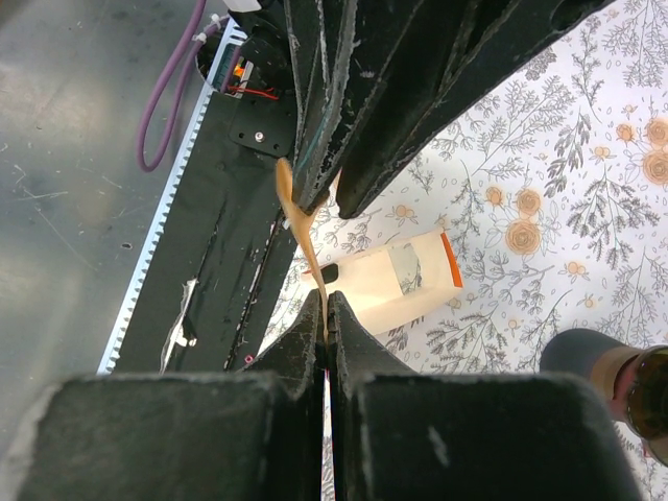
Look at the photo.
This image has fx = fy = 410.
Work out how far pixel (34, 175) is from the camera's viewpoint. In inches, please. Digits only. 17.5
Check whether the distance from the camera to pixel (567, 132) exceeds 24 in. Nope.
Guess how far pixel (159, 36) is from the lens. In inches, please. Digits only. 18.1
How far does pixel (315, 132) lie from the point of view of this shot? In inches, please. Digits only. 4.2
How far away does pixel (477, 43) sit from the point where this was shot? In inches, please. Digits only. 3.3
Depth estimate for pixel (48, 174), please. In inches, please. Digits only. 17.5
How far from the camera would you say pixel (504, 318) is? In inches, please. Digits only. 17.6
